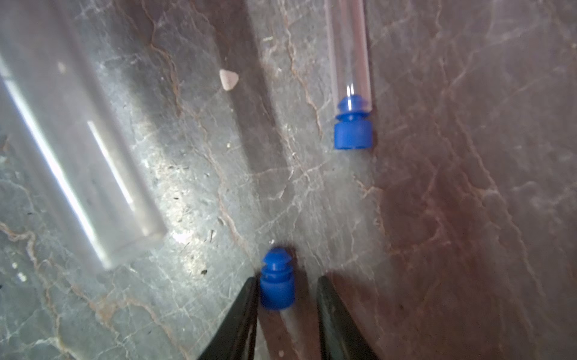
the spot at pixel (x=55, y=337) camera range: 96 millimetres
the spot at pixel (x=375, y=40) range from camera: 93 millimetres
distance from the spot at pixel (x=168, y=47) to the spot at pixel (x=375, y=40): 94 millimetres
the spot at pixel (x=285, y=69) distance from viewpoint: 93 millimetres
